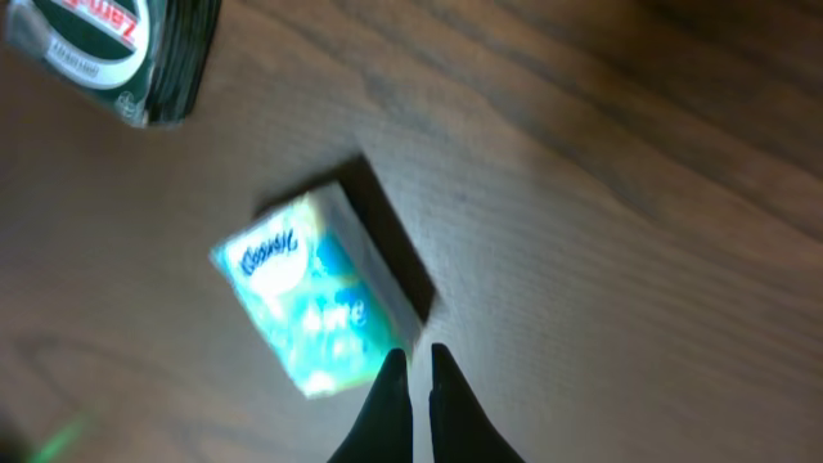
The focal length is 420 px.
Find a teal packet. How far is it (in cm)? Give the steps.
Pixel: (332, 314)
Edges: (262, 333), (381, 257)
Size in pixels = sqrt((381 - 262)**2 + (333 - 257)**2) = 141 px
True size ~ 5.4 cm
Depth = focal length * true size / size in pixels = 420 * 5.4 / 141 = 16.1 cm
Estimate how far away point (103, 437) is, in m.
0.269
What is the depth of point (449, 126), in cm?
14.7
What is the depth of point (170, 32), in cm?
14.0
